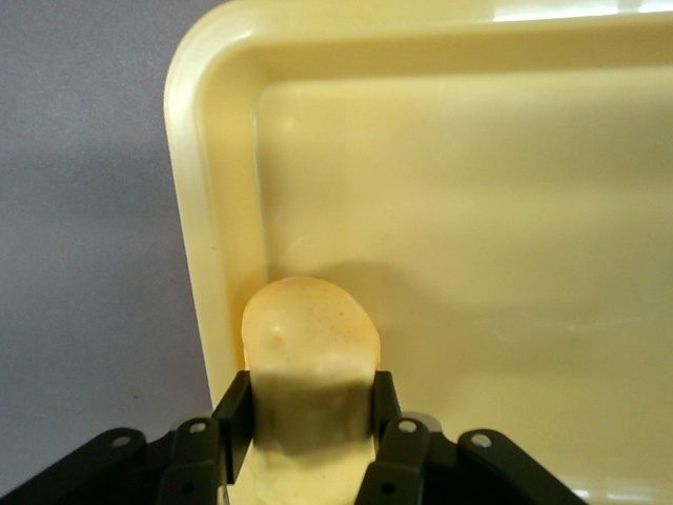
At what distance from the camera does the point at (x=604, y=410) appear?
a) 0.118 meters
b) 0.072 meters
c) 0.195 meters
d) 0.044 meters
c)
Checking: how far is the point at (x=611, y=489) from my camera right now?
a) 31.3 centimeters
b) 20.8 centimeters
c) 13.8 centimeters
b)
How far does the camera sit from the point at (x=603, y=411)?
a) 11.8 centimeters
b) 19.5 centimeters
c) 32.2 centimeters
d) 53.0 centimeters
b)
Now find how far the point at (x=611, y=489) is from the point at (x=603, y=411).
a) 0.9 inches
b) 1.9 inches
b)
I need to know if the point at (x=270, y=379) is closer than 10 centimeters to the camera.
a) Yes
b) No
b)
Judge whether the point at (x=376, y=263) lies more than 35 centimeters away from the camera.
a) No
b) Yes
a)
